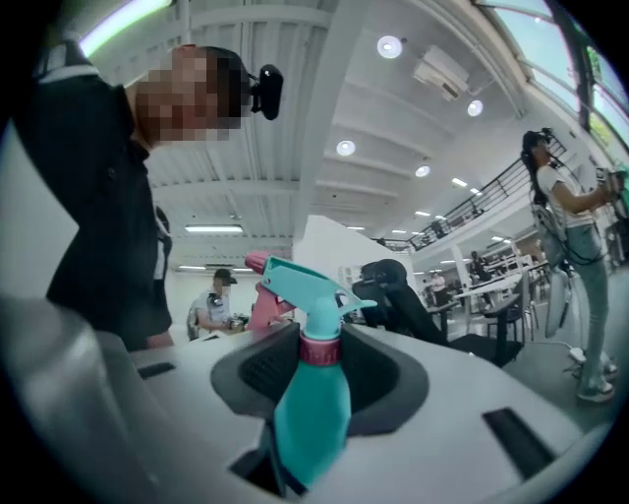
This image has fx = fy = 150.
- Please determine how far apart the surface at [242, 154] and the pink collar at [319, 349] are. Use meters. Return JSON.
- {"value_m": 2.16}
- I want to know how far the pink collar at [319, 349] is from the camera. Use meters. Return JSON.
- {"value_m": 0.09}
- distance from camera to the surface at [420, 143], in meters? Return JSON.
- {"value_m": 3.98}
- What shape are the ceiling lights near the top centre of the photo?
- They are round.
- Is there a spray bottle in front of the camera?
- Yes, there is.
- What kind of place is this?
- A large, bright indoor workspace
